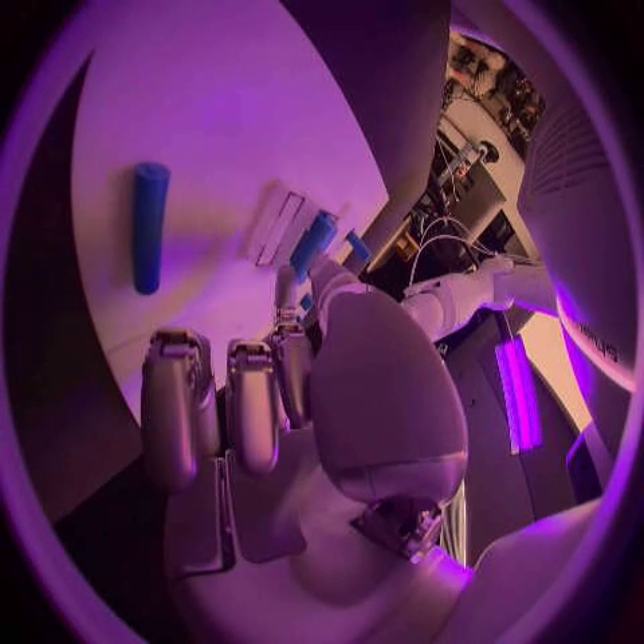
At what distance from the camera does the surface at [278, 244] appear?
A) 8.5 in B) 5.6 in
B
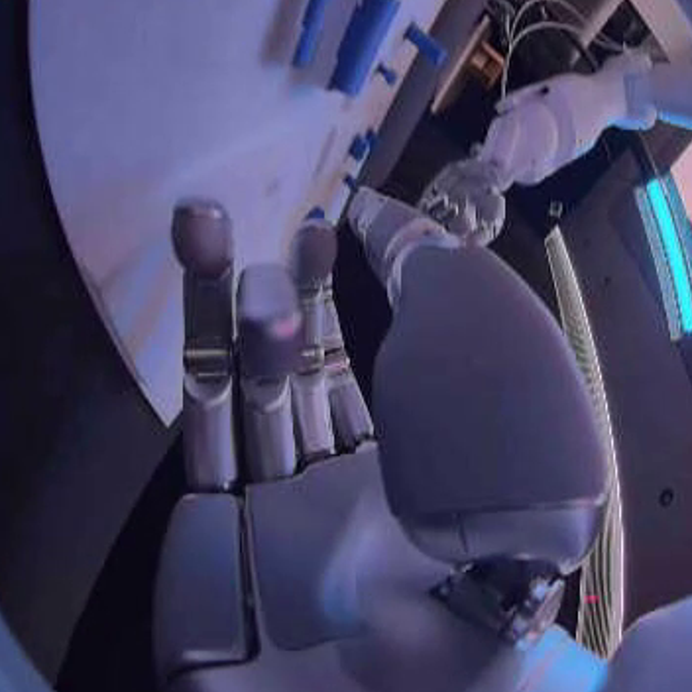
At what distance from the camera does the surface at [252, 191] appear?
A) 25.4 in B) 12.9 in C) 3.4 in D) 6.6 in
D
